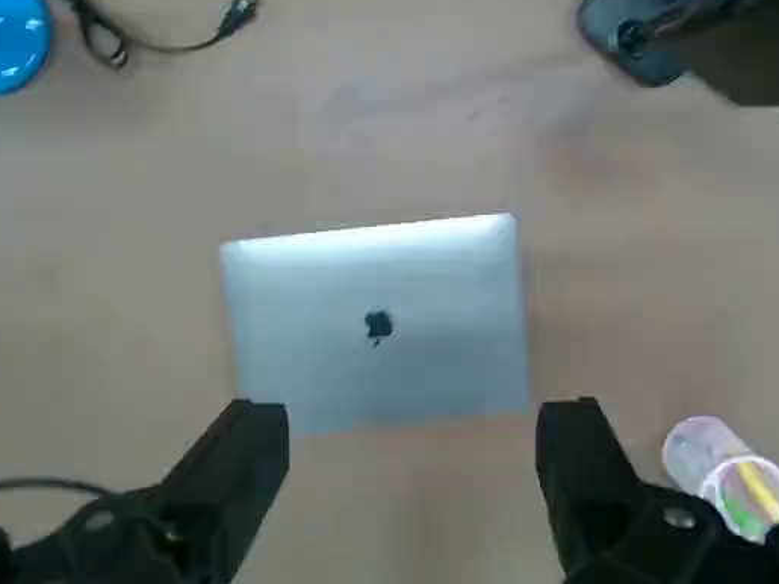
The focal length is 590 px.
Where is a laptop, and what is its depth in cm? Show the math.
Location: (377, 326)
Opposite edges: (233, 341), (522, 310)
Size in pixels = √((522 − 233)² + (341 − 310)²) = 291 px
True size ≈ 30.4 cm
Depth = focal length × true size / size in pixels = 590 × 30.4 / 291 = 61.6 cm
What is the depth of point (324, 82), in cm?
59.0
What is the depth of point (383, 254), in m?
0.603
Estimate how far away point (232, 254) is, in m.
0.601
